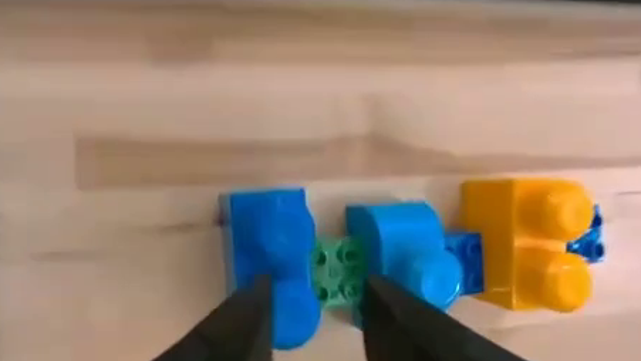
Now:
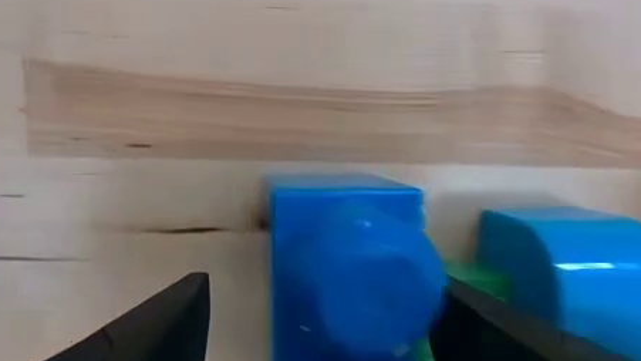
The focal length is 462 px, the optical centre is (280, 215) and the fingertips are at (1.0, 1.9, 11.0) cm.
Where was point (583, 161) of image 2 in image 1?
[398, 173]
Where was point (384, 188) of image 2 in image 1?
[286, 188]
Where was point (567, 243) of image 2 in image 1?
[384, 216]
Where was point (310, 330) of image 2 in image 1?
[256, 258]
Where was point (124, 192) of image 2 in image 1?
[137, 208]
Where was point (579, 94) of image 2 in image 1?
[393, 137]
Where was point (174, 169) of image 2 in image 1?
[167, 193]
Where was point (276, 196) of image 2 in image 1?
[232, 197]
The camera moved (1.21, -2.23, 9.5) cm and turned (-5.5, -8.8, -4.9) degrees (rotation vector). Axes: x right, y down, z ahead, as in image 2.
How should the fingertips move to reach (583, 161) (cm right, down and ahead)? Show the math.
Same point in image 1: (398, 173)
Lens distortion: small
Corrected for the turn = (398, 173) rotated by (5.5, 8.8, 4.9) degrees = (485, 138)
Disparity in x = 485 - 583 = -98 px
Pixels from centre = 485 - 280 = 205 px
Depth = (focal length * move right - pixels from centre * move ahead) / disparity = (462 * 1.21 - 205 * 9.5) / (-98) = (559.02 - 1947.5) / (-98) = -1388.48 / (-98) = 14.2 cm
Right of the camera = (x - centre x) * depth / focal length = (583 - 280) * 14.2 / 462 = 9.3 cm
Down from the camera = (y - centre y) * depth / focal length = (161 - 215) * 14.2 / 462 = -1.7 cm
From the fingertips = (right, down, depth) - fingertips = (9.3, -1.7, 14.2) - (1.0, 1.9, 11.0) = (8.3, -3.6, 3.2) cm
Between the fingers? no
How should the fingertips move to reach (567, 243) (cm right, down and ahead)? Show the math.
Same point in image 1: (384, 216)
Lens distortion: small
Corrected for the turn = (384, 216) rotated by (5.5, 8.8, 4.9) degrees = (464, 183)
Disparity in x = 464 - 567 = -103 px
Pixels from centre = 464 - 280 = 184 px
Depth = (focal length * move right - pixels from centre * move ahead) / disparity = (462 * 1.21 - 184 * 9.5) / (-103) = (559.02 - 1748) / (-103) = -1188.98 / (-103) = 11.5 cm
Right of the camera = (x - centre x) * depth / focal length = (567 - 280) * 11.5 / 462 = 7.1 cm
Down from the camera = (y - centre y) * depth / focal length = (243 - 215) * 11.5 / 462 = 0.7 cm
From the fingertips = (right, down, depth) - fingertips = (7.1, 0.7, 11.5) - (1.0, 1.9, 11.0) = (6.1, -1.2, 0.5) cm
Between the fingers? no
